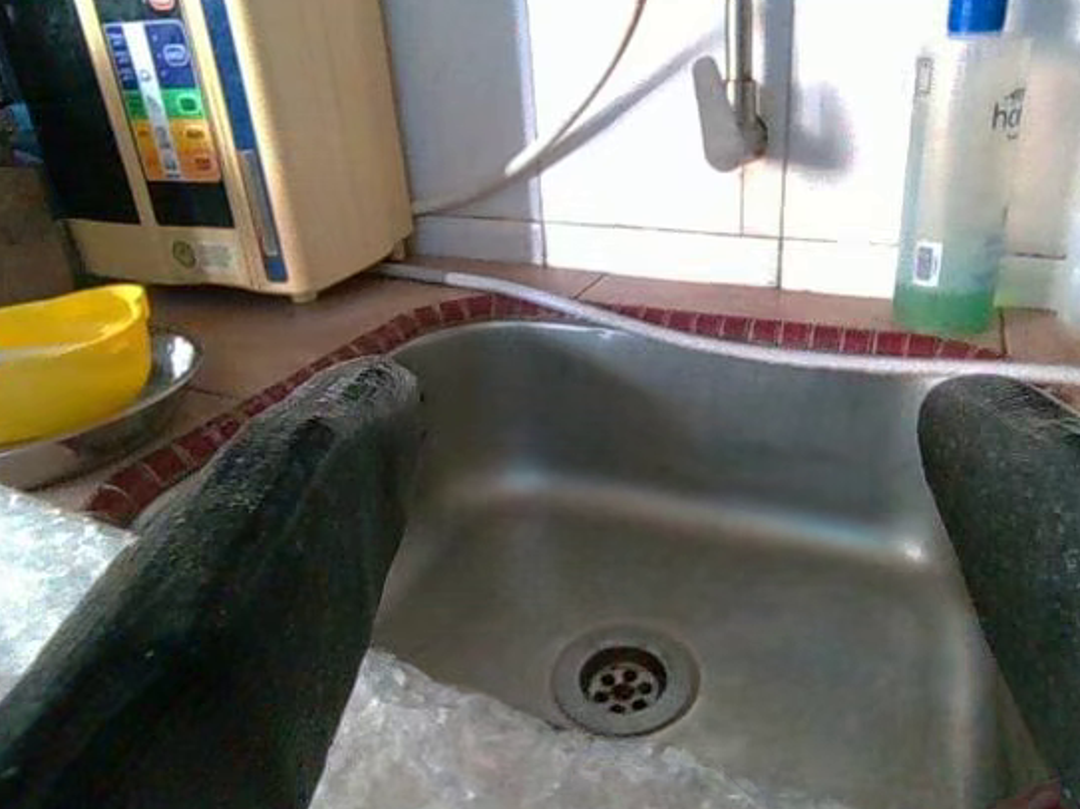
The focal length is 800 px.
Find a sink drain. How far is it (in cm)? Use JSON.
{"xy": [625, 680], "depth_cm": 48.9}
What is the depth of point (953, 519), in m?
0.09
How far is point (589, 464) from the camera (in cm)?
59.6
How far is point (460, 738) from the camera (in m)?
0.20
